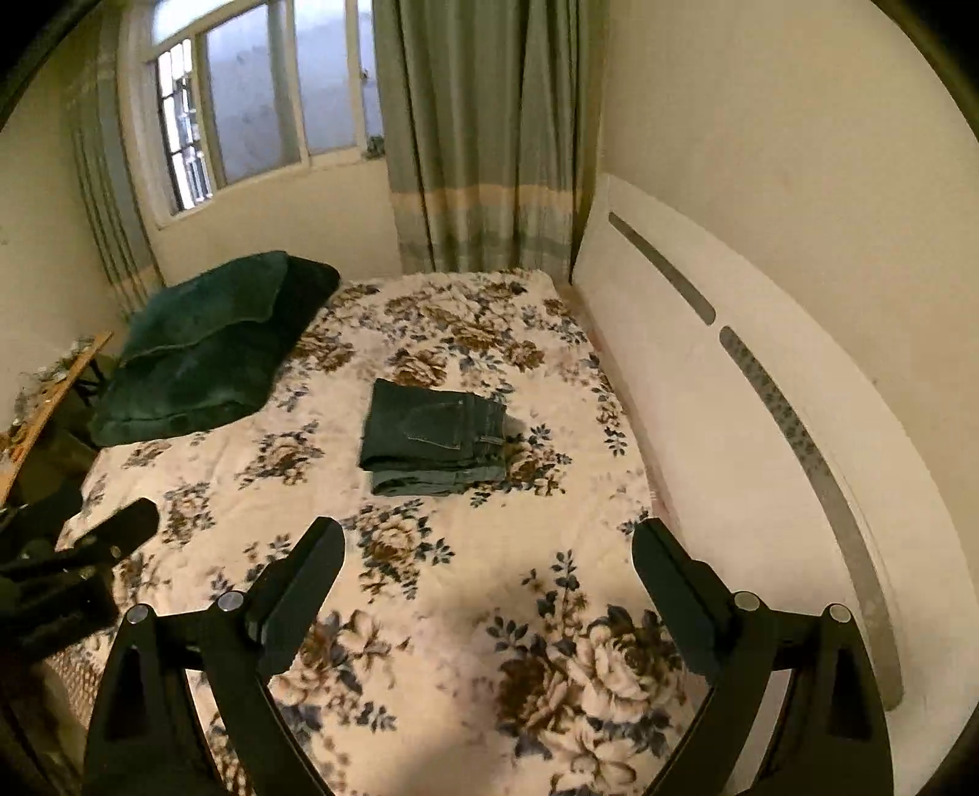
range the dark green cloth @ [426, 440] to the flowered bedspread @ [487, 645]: 38.4 cm
